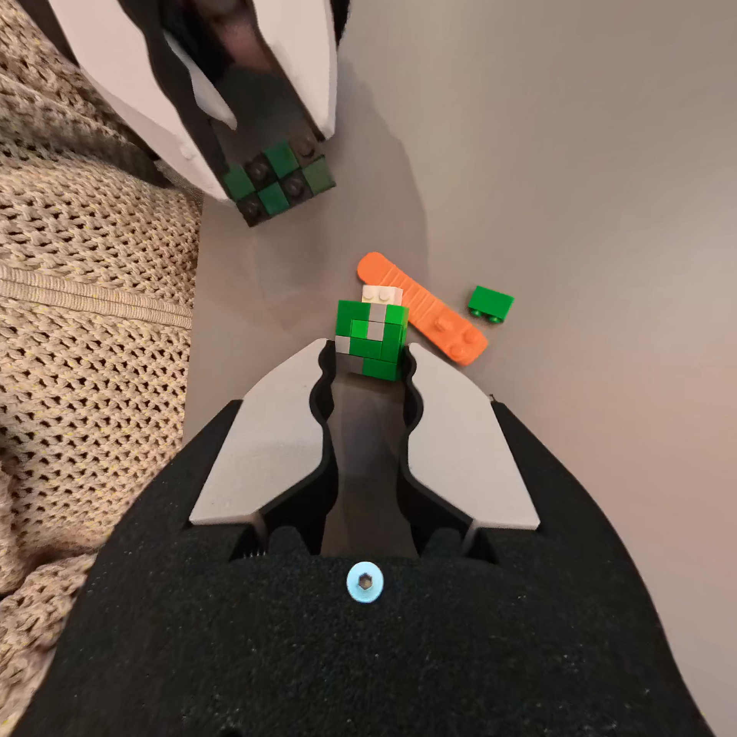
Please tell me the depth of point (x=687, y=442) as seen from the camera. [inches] 4.3 in
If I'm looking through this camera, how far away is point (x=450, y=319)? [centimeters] 13.4 cm
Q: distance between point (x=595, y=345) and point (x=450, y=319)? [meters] 0.056 m
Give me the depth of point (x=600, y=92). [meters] 0.126 m
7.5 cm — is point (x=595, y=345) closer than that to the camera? no
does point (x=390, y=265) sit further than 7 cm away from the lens yes
